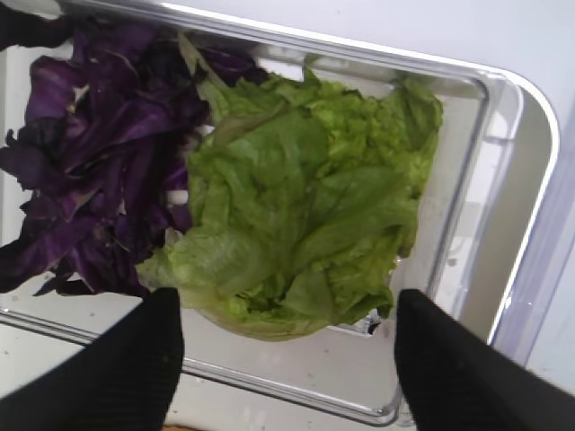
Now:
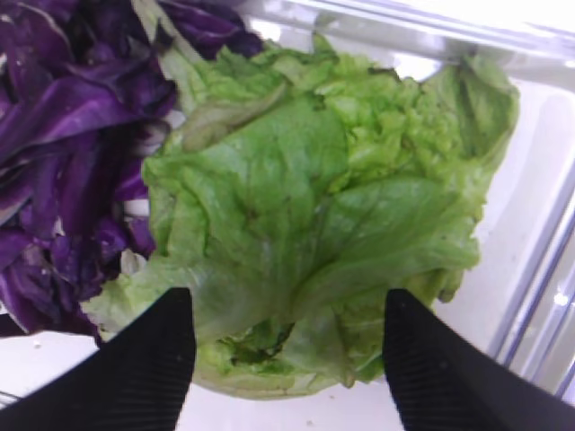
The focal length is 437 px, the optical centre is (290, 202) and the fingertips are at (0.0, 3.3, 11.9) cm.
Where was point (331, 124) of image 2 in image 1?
[316, 127]
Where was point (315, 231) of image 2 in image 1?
[307, 204]
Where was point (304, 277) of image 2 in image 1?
[299, 238]
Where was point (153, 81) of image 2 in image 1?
[192, 101]
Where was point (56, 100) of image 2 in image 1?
[127, 114]
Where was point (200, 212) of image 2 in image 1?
[226, 189]
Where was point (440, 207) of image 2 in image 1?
[392, 182]
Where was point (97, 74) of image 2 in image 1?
[156, 96]
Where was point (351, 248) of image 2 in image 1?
[333, 217]
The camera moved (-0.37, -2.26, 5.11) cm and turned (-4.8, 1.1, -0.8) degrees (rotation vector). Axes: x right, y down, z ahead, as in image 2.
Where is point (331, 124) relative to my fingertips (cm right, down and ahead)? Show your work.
In image 1: (316, 127)
Lens distortion: small
Corrected for the turn = (316, 127) rotated by (4.8, -1.1, 0.8) degrees = (309, 89)
Shift in y = 89 − 124 = -35 px
Pixels from centre = 89 − 202 = -113 px
Depth = (focal length × move down − pixels from centre × move ahead) / shift = (437 × (-2.26) − (-113) × 5.11) / (-35) = (-987.62 − (-577.43)) / (-35) = -410.19 / (-35) = 11.7 cm
Right of the camera = (x − centre x) × depth / focal length = (331 − 290) × 11.7 / 437 = 1.1 cm
Down from the camera = (y − centre y) × depth / focal length = (124 − 202) × 11.7 / 437 = -2.1 cm
Offset = (right, down, depth) − fingertips = (1.1, -2.1, 11.7) − (0.0, 3.3, 11.9) = (1.1, -5.4, -0.2) cm
Between the fingers? no
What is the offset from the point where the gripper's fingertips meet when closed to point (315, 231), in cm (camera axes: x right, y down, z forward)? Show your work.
In image 1: (307, 204)
Lens distortion: small
Corrected for the turn = (307, 204) rotated by (4.8, -1.1, 0.8) degrees = (299, 168)
Shift in y = 168 − 231 = -63 px
Pixels from centre = 168 − 202 = -34 px
Depth = (focal length × move down − pixels from centre × move ahead) / shift = (437 × (-2.26) − (-34) × 5.11) / (-63) = (-987.62 − (-173.74)) / (-63) = -813.88 / (-63) = 12.9 cm
Right of the camera = (x − centre x) × depth / focal length = (315 − 290) × 12.9 / 437 = 0.7 cm
Down from the camera = (y − centre y) × depth / focal length = (231 − 202) × 12.9 / 437 = 0.9 cm
Offset = (right, down, depth) − fingertips = (0.7, 0.9, 12.9) − (0.0, 3.3, 11.9) = (0.7, -2.4, 1.0) cm
Between the fingers? no
